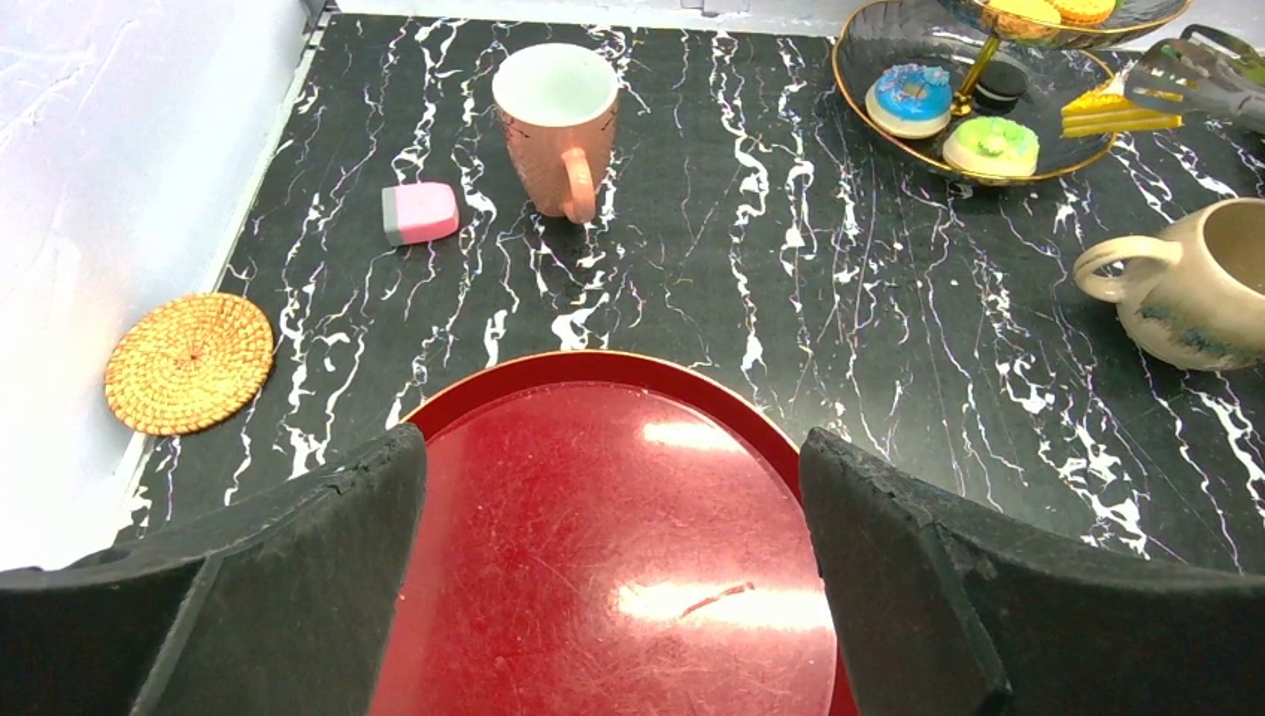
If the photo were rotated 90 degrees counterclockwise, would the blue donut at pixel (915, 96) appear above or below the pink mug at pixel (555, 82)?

above

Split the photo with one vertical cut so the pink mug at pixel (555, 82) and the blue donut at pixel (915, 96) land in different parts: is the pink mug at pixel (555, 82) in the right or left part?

left

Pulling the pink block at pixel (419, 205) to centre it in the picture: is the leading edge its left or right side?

right

